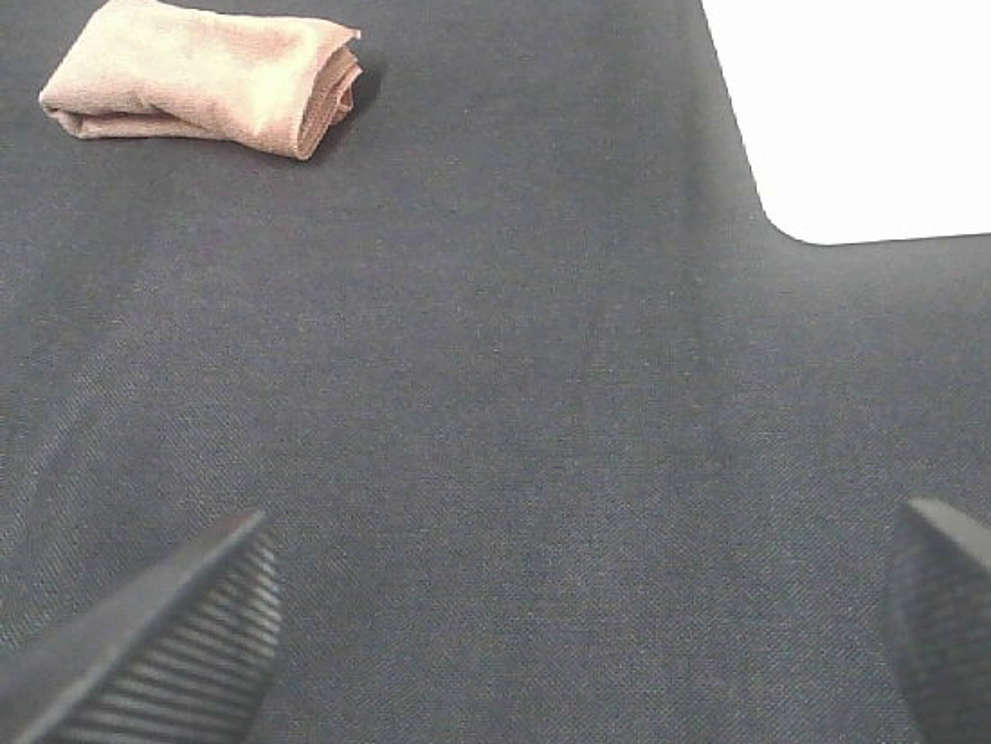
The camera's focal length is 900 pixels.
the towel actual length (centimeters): 16.8
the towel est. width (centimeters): 7.9
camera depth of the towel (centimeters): 51.9
